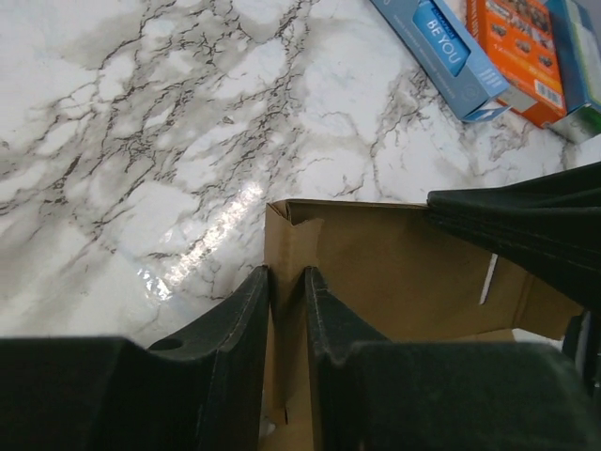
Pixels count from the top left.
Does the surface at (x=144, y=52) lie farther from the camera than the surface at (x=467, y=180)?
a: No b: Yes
a
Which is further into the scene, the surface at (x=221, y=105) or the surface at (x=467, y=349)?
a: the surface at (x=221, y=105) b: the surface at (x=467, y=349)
a
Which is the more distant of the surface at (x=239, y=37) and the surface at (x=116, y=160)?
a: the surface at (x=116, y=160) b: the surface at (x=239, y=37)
b
